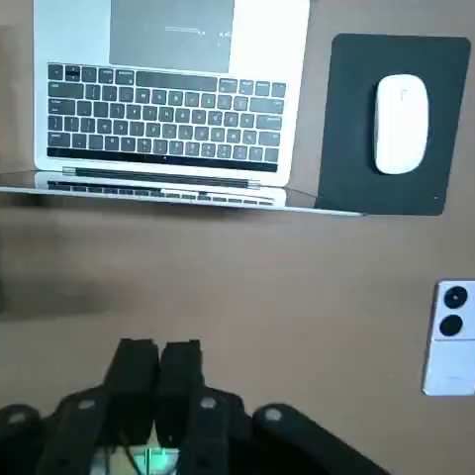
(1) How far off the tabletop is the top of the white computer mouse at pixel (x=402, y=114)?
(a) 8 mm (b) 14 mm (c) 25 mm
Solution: (c)
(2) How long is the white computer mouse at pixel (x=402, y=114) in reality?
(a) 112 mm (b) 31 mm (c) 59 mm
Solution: (a)
